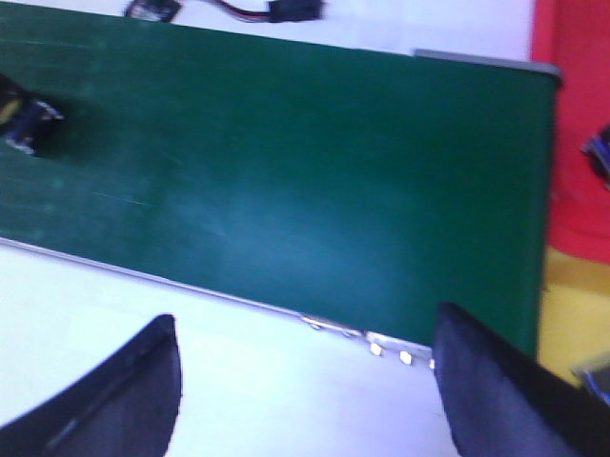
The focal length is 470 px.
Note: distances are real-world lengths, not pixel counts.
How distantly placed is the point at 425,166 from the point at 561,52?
16.4 cm

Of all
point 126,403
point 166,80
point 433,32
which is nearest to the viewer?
point 126,403

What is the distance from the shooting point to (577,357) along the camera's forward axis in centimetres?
27.4

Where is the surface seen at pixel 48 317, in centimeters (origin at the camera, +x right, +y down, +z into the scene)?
(-17.1, 6.8, 31.9)

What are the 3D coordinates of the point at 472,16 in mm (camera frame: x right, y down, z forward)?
(123, -145, 342)

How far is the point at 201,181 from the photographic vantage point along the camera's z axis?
10.11 inches

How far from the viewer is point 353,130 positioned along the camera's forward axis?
25.4 cm

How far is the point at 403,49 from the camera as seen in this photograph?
34.1 centimetres

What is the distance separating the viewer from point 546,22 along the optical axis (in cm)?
31.0

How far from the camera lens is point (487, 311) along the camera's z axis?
223 mm

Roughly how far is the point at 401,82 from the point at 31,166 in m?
0.214

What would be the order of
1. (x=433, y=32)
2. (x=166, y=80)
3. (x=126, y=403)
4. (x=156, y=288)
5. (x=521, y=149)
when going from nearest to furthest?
(x=126, y=403) < (x=521, y=149) < (x=166, y=80) < (x=156, y=288) < (x=433, y=32)

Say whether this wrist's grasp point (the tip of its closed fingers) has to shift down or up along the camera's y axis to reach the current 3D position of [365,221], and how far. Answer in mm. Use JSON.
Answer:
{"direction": "up", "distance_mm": 30}

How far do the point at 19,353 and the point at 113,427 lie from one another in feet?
0.951

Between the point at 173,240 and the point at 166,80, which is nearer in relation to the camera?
the point at 173,240

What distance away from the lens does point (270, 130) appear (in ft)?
0.852

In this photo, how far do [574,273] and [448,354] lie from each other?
0.214 m

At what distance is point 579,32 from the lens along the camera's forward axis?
328 mm

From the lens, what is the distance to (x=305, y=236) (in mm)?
243

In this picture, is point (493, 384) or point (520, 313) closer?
point (493, 384)

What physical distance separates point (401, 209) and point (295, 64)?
0.339ft

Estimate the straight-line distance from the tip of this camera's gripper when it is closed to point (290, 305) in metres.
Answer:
0.119

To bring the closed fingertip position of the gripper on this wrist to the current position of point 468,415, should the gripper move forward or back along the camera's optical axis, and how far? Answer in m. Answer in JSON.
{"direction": "back", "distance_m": 0.021}

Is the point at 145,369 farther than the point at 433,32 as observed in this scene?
No

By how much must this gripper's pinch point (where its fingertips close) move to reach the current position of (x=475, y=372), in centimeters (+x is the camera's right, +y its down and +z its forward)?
(3.0, -0.2, -2.5)

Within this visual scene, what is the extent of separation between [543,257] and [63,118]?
27.1cm

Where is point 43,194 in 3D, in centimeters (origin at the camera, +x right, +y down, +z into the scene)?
(-14.5, -1.3, 26.5)
